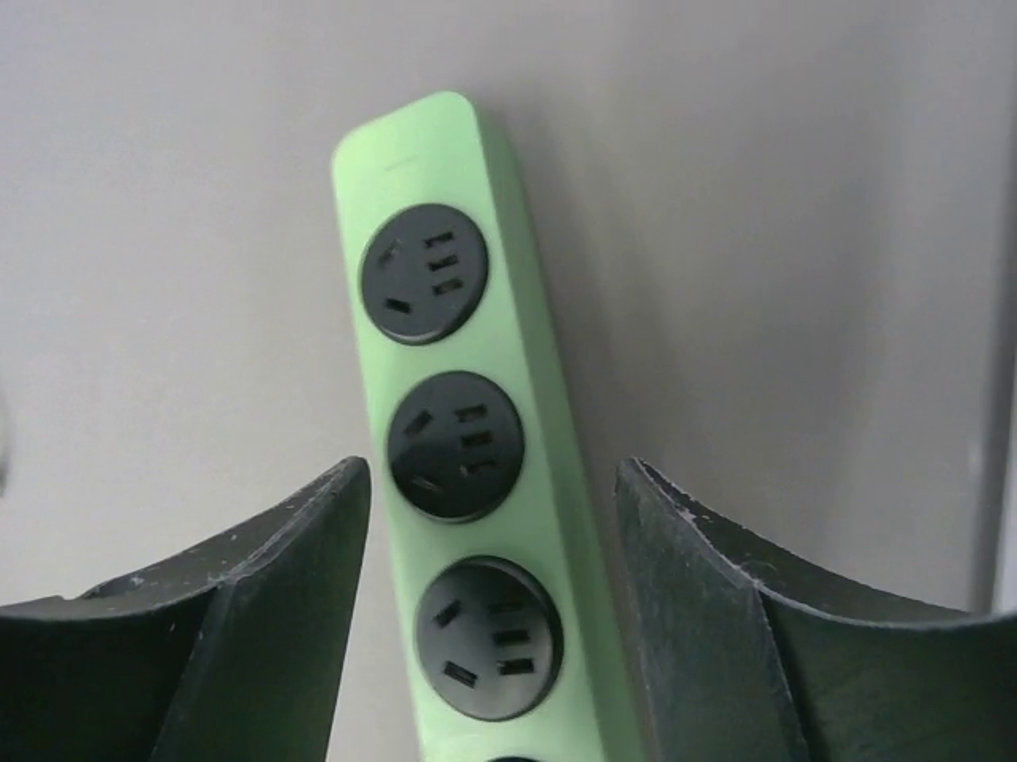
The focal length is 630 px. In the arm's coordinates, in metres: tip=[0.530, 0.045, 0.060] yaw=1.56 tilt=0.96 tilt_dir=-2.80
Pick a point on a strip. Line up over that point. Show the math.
Strip: pixel (460, 429)
Spot straight below the gripper: (492, 470)
Error right in the picture ≈ -0.008 m
Error up in the picture ≈ 0.010 m
Picture right, in the arm's axes = (cos(yaw), sin(yaw)) = (cos(1.56), sin(1.56)) = (0.011, 1.000)
Picture up, in the arm's axes = (-sin(yaw), cos(yaw)) = (-1.000, 0.011)
Move = error right × picture right + error up × picture up = -0.008 × (0.011, 1.000) + 0.010 × (-1.000, 0.011) = (-0.010, -0.008) m
New position = tip + move = (0.530, 0.045) + (-0.010, -0.008) = (0.520, 0.037) m
Distance to move = √((-0.010)² + (-0.008)²) = 0.013 m
Lined up to begin with (within 0.02 m)? 0.013 < 0.02, so yes
